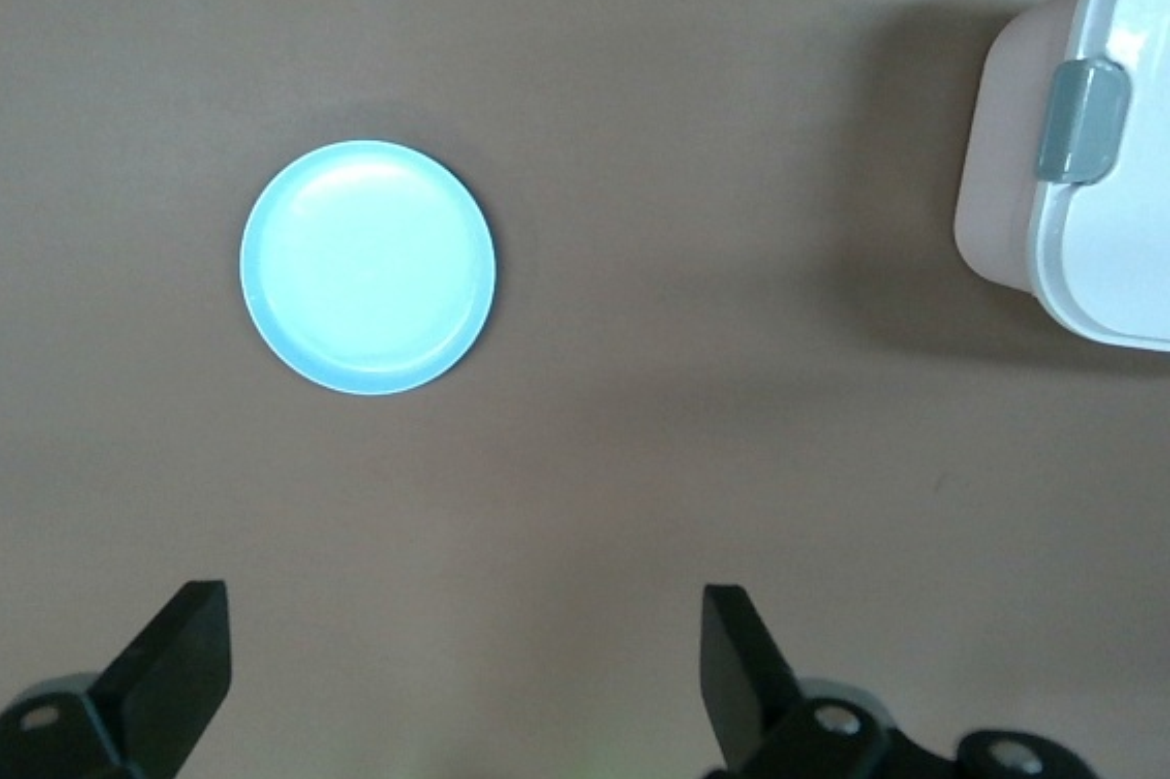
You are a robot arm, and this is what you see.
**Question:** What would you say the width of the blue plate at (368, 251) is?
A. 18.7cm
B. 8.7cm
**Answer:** A. 18.7cm

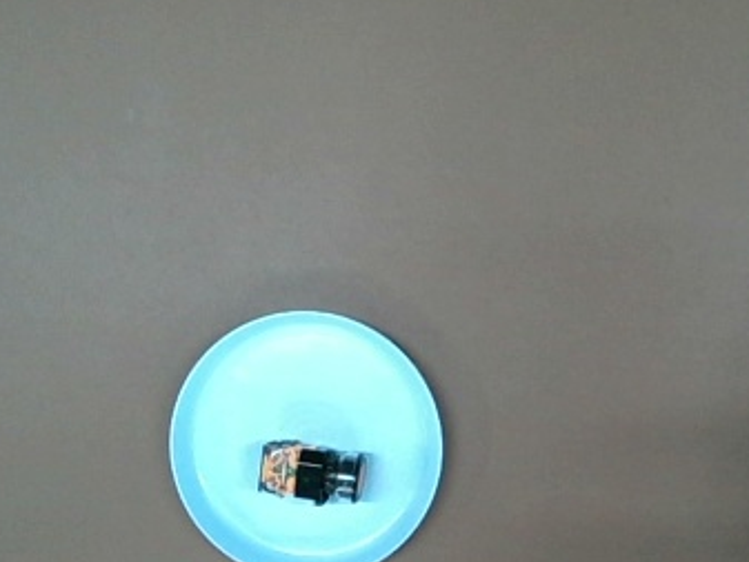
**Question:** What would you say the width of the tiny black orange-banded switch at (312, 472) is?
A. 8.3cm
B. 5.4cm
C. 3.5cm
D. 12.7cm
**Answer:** C. 3.5cm

